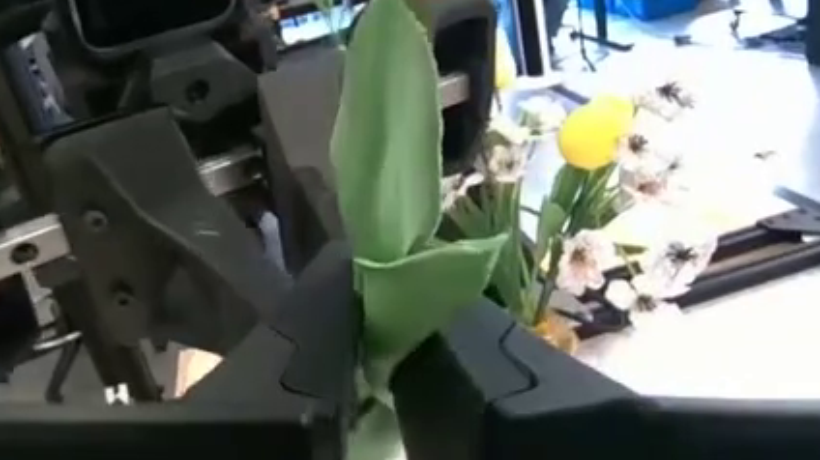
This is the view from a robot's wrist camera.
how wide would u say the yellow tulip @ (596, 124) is Probably around 0.035 metres.
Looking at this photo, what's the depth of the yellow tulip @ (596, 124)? Estimated at 0.384 metres.
